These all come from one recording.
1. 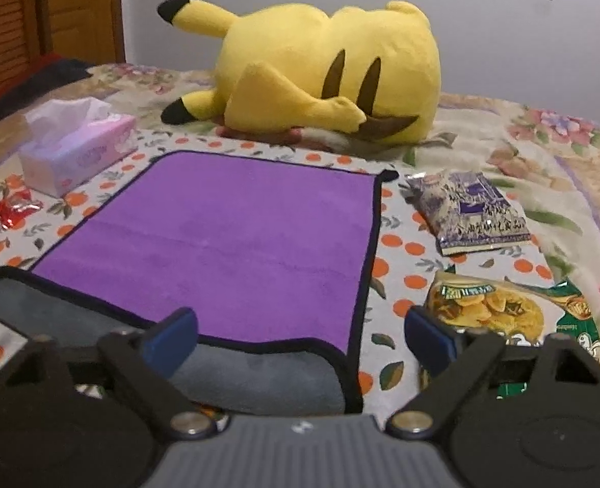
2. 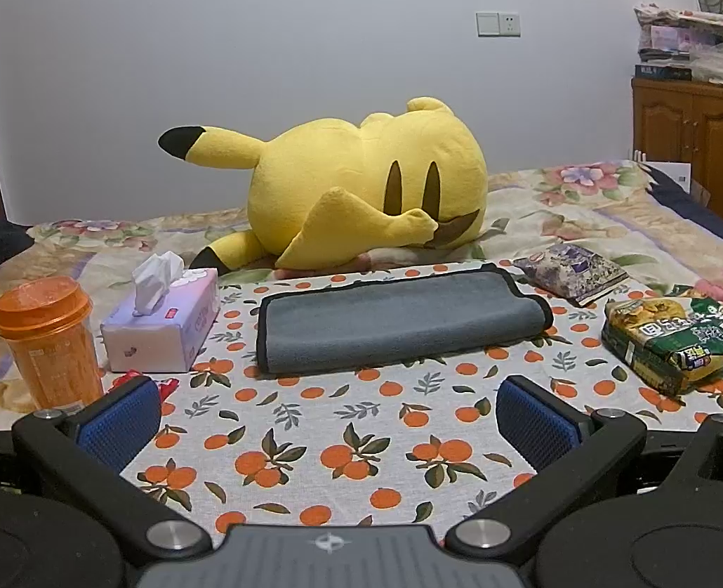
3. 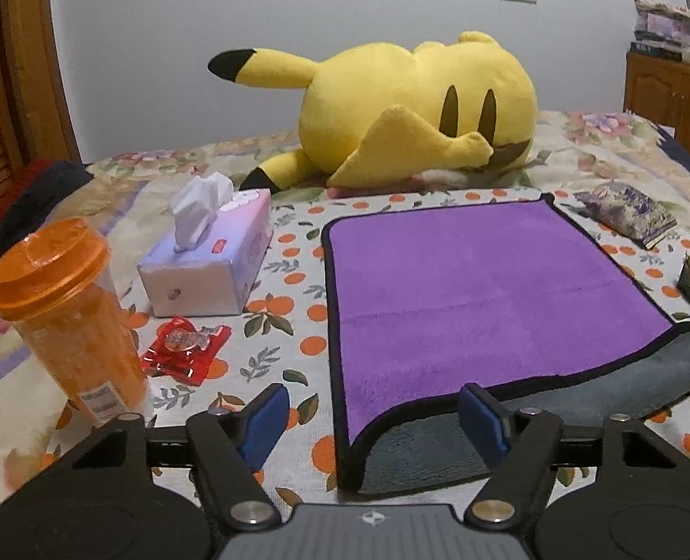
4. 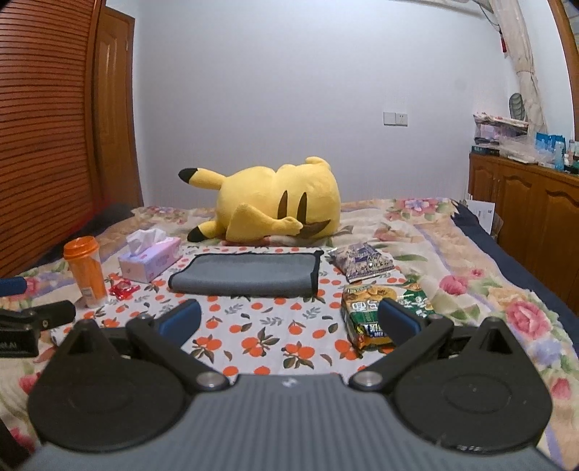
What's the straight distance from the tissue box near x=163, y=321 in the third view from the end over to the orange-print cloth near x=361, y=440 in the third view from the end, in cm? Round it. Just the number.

23

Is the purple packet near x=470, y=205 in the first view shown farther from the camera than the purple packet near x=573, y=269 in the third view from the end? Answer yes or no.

No.

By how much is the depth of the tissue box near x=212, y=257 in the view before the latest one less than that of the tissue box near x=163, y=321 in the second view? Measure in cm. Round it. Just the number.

16

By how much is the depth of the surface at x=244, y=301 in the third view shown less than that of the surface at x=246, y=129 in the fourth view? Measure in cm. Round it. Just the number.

138

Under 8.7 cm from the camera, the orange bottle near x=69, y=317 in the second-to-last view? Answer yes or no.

No.

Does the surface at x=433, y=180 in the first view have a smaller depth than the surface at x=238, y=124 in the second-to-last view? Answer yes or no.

Yes.

